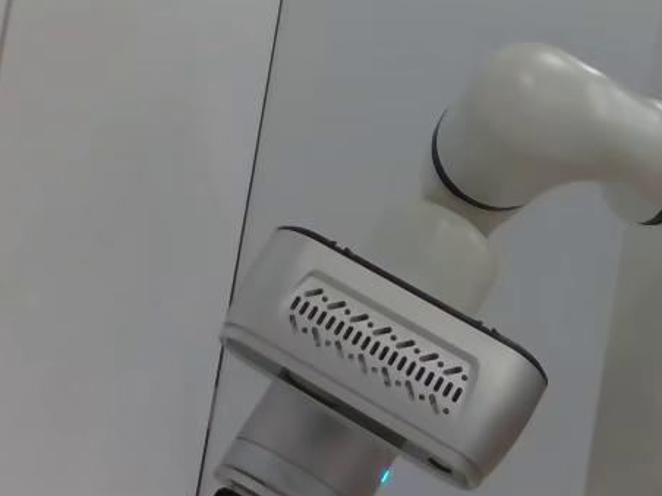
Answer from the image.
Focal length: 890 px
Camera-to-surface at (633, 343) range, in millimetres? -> 1843 mm.
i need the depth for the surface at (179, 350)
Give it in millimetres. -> 878 mm.
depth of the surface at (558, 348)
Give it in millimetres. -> 909 mm.
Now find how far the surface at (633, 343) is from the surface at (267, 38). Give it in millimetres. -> 1180 mm.
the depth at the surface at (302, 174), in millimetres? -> 984 mm.
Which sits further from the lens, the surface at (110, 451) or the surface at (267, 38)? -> The surface at (267, 38).
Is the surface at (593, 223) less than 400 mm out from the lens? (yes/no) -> No.
